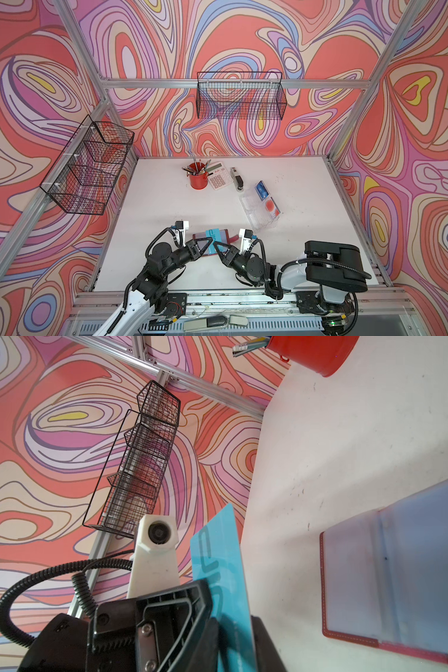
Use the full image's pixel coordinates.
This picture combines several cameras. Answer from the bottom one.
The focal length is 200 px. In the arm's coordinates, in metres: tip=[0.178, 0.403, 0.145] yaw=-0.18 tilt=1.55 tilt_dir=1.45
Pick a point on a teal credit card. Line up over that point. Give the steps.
Teal credit card: pixel (220, 557)
Where the gripper would land: (446, 671)
Error right in the image ~ 0.021 m, ignoring height (the point only appears left of the landing spot because of the viewpoint)
Error up in the image ~ 0.018 m
Image right, in the arm's axes = (cos(yaw), sin(yaw)) = (cos(-0.18), sin(-0.18)) = (0.984, -0.179)
Image up, in the arm's axes = (-sin(yaw), cos(yaw)) = (0.179, 0.984)
Move = error right * image right + error up * image up = 0.021 * (0.984, -0.179) + 0.018 * (0.179, 0.984) = (0.024, 0.014) m
Target = tip + move = (0.178, 0.403) + (0.024, 0.014) = (0.202, 0.417) m
Length of the move = sqrt(0.024**2 + 0.014**2) = 0.028 m
Lined up before moving (within 0.02 m)? 0.028 >= 0.02, so no
